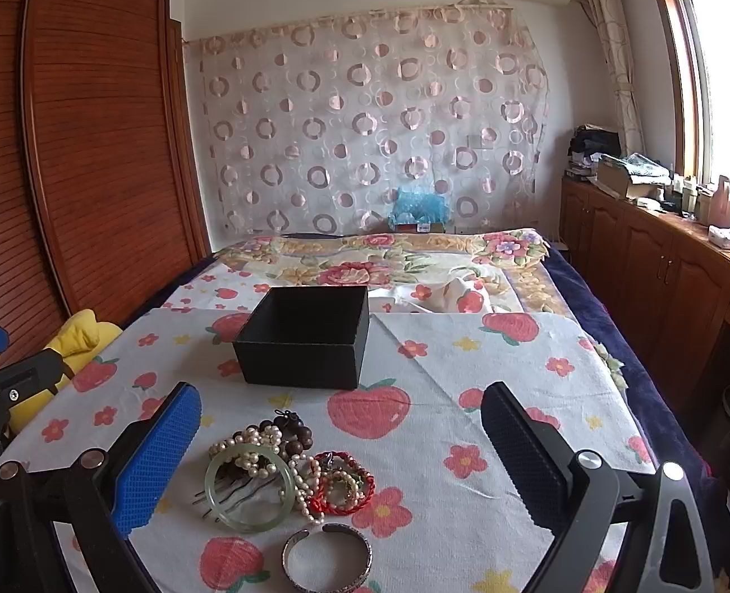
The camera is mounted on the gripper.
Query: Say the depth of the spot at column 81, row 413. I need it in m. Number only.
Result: 0.292
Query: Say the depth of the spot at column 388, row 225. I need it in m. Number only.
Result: 2.206
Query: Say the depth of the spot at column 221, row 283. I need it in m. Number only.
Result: 1.139
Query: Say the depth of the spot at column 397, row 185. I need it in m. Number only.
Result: 2.103
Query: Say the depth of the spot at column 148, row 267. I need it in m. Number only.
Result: 1.090
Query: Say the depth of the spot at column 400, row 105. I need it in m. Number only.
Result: 1.852
